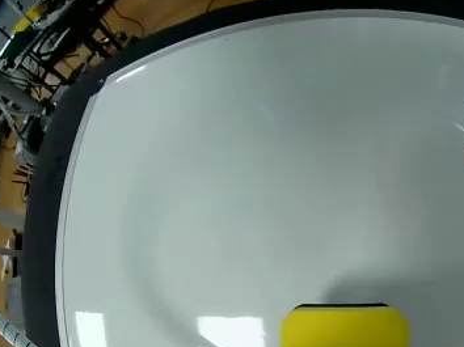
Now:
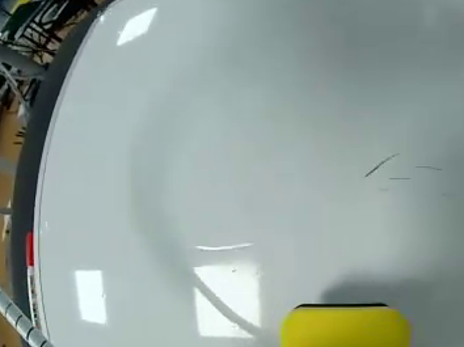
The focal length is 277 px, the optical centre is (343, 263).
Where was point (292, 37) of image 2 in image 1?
[387, 237]
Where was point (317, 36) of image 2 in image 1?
[416, 238]
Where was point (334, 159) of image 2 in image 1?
out of view
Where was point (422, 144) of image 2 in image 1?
out of view
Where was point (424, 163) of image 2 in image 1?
out of view
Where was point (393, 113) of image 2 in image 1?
out of view
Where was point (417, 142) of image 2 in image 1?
out of view
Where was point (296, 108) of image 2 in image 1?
hidden
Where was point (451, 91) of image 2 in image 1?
out of view
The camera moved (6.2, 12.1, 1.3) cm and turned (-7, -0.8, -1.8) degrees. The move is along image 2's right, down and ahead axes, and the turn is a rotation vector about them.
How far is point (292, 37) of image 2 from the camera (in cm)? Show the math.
Same point in image 1: (387, 237)
Lens distortion: too large to triangulate
Depth by eye ~ 13.9 cm
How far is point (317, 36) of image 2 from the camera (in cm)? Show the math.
Same point in image 1: (416, 238)
Lens distortion: too large to triangulate
Depth by eye ~ 13.9 cm
